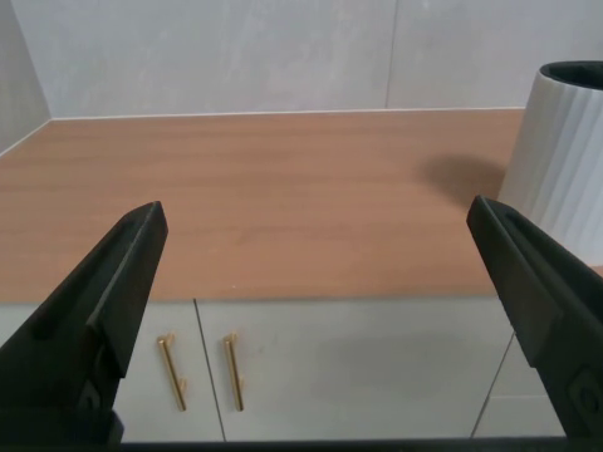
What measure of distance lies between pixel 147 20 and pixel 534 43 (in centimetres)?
83.4

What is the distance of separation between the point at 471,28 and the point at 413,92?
0.170 metres

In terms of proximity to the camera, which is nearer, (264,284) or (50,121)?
(264,284)

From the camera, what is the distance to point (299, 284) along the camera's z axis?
462 millimetres

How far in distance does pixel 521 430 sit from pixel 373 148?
54.7cm

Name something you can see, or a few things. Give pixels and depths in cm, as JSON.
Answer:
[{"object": "holder", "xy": [598, 158], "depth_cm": 41.4}]

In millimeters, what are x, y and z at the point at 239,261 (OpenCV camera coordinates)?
(-76, 44, 492)

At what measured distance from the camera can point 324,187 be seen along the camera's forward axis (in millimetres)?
648

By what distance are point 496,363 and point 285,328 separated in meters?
0.305

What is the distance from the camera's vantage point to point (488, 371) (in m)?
0.576

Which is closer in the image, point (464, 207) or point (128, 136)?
point (464, 207)

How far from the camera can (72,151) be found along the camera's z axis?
2.554ft

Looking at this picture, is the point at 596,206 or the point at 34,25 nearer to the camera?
the point at 596,206

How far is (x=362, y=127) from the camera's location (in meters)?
0.874

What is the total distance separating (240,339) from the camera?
0.509m

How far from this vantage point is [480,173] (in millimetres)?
687

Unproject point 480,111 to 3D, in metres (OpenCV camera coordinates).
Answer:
(0.422, -0.271, 0.969)

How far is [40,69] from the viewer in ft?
2.847
